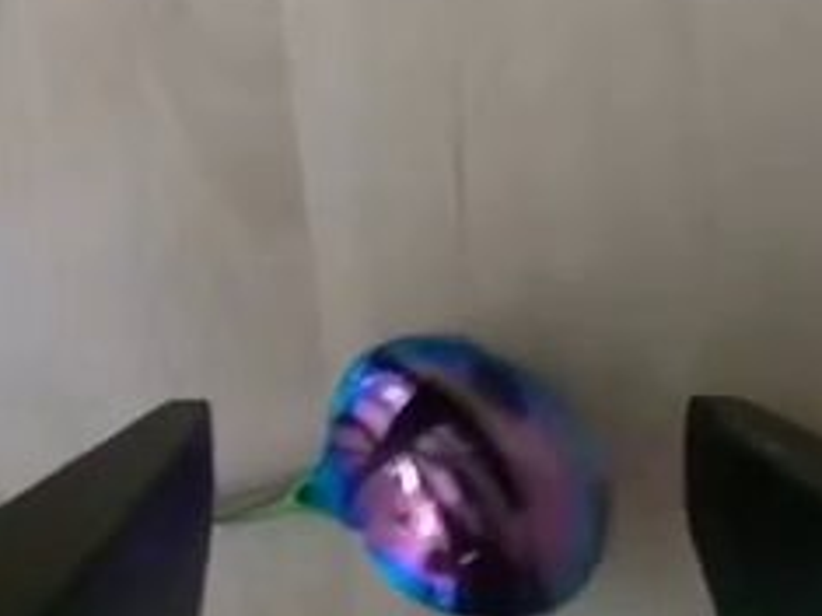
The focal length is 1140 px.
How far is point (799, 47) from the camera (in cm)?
9.8
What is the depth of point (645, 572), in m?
0.113
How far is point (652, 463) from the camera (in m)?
0.112
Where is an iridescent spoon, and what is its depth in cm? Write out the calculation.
Position in the image: (459, 467)
Edges: (331, 427), (604, 536)
Span in the image = √((604 - 331)² + (536 - 427)²) = 294 px
True span ≈ 3.0 cm
Distance from the camera = focal length × true span / span in the image = 1140 × 3.0 / 294 = 11.6 cm
